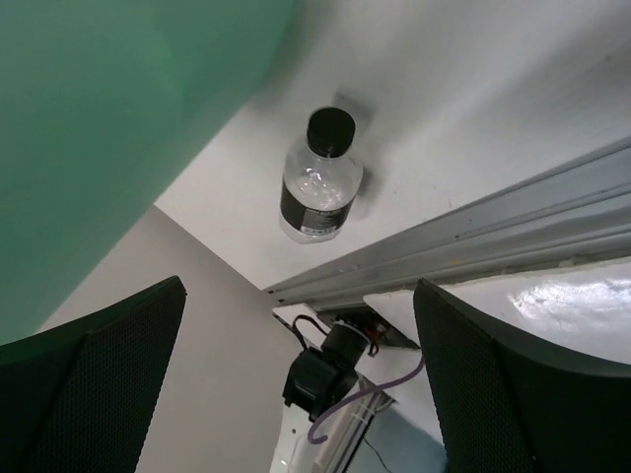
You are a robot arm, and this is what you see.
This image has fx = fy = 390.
is the spot at (x=316, y=157) further away than 24 in from cam
1) Yes
2) No
2)
is the spot at (x=481, y=316) further away than 6.3 in from cam
1) Yes
2) No
2)
is the spot at (x=601, y=243) further away than 20 in from cam
1) No
2) Yes
1)
is the spot at (x=326, y=17) further away than 5 in from cam
1) No
2) Yes
2)
